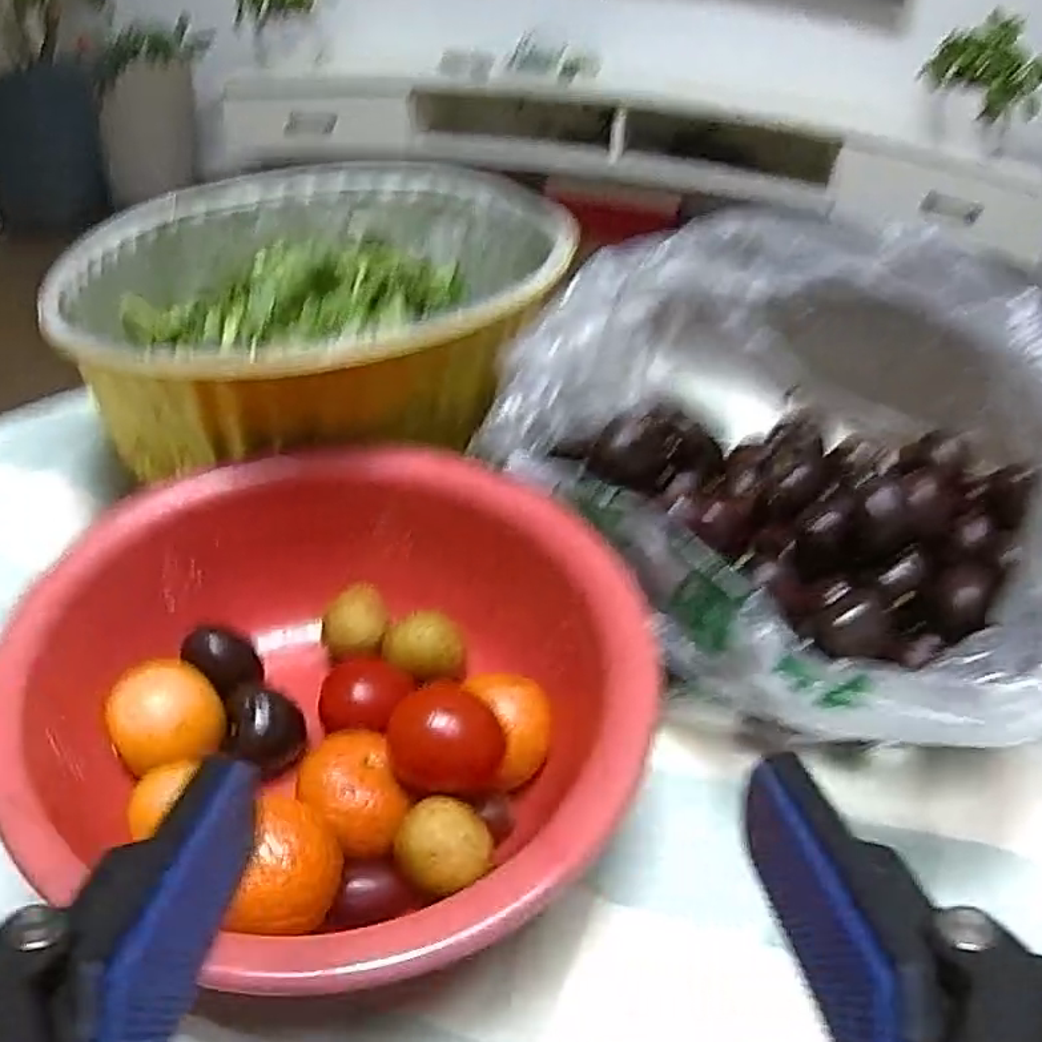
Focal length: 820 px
Operator: The red tomato at 446,736 is the destination. Which way should the bowl at 173,413 be pushed: left or right?
Robot: right
Operator: Is the red tomato at 446,736 narrow enough for gripper fingers that max out at 2 cm? (Y/N)
Robot: N
Operator: Which is it in the photo: is the bowl at 173,413 up or down from the red tomato at 446,736?
Robot: up
